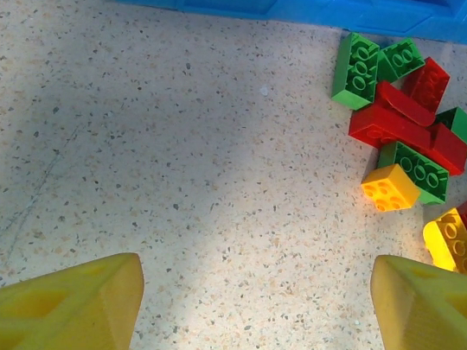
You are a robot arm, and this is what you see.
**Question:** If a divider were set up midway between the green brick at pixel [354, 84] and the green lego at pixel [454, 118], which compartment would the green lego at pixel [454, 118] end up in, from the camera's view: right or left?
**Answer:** Right

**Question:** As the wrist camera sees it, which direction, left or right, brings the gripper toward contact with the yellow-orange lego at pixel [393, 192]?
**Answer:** Right

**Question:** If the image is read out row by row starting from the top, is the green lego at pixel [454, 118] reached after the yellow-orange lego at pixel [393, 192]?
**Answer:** No

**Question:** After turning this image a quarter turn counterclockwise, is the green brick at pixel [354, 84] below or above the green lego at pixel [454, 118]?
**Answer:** Below

